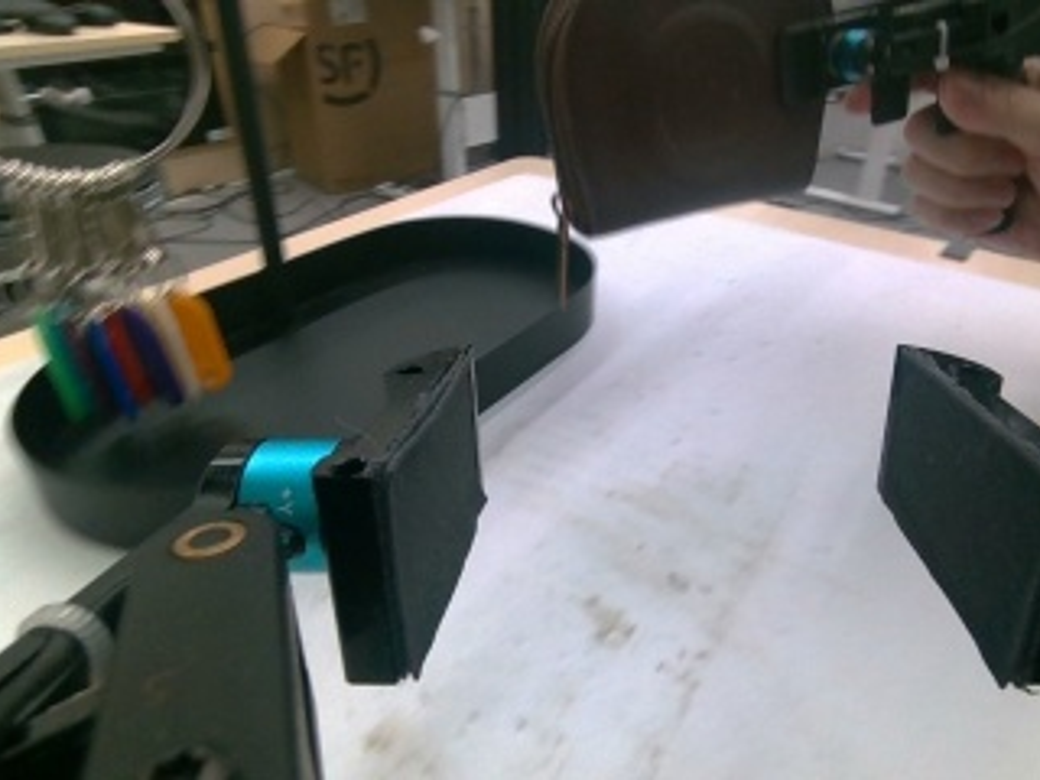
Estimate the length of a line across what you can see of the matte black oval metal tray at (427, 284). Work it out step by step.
Physical span ≈ 28.6 cm
Opposite edges: (31, 470), (589, 255)
Apparent span = sqrt((589 - 31)^2 + (470 - 255)^2) = 598 px
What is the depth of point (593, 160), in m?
0.223
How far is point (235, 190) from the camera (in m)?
2.418
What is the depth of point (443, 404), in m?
0.090
